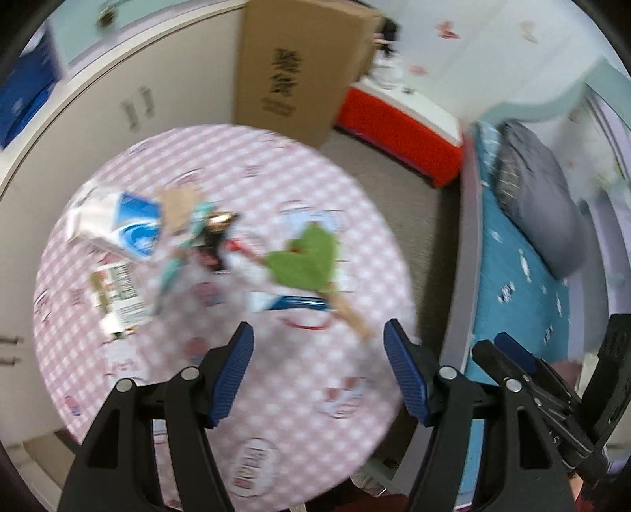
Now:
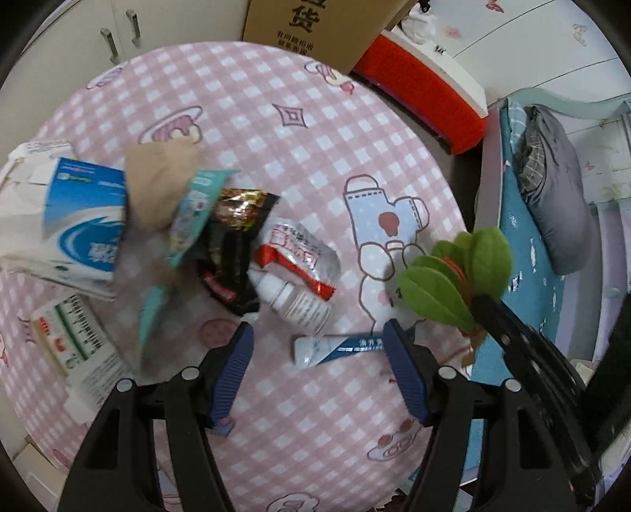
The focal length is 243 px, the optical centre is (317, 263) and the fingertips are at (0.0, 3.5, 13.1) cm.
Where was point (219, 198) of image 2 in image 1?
[210, 216]
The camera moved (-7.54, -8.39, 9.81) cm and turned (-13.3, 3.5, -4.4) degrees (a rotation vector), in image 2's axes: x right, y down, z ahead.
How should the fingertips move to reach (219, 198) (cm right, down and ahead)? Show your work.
Match in image 1: (210, 216)
Lens distortion: small
Without the rotation = (210, 216) rotated by (13.3, -3.5, 4.4) degrees = (189, 141)
Parallax in y = 141 − 198 = -57 px
Pixels from centre = 141 − 263 = -122 px
Depth = (focal length × move down − pixels from centre × move ahead) / parallax = (243 × (-8.39) − (-122) × 9.81) / (-57) = (-2038.77 − (-1196.82)) / (-57) = -841.95 / (-57) = 14.8 cm
Right of the camera ≈ -6.5 cm
Down from the camera ≈ -4.3 cm
Offset = (right, down, depth) − fingertips = (-6.5, -4.3, 14.8) − (0.0, 3.5, 13.1) = (-6.5, -7.8, 1.7) cm
If I closed now, would that point be between the fingertips? no
